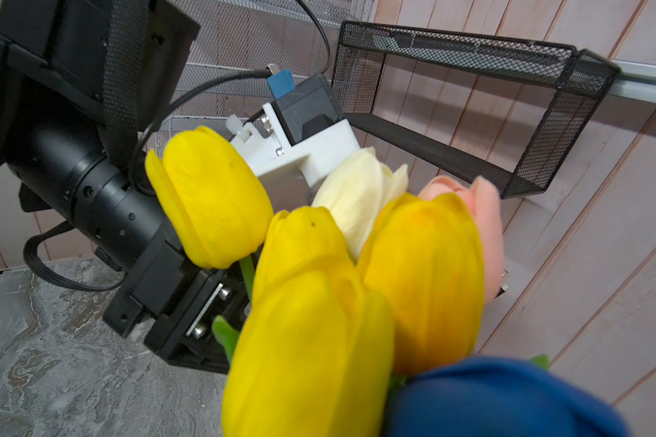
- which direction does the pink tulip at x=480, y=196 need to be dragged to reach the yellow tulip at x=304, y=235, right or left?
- Left
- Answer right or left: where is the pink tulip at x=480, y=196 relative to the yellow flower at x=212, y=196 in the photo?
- Right
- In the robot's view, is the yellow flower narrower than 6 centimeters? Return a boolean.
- True
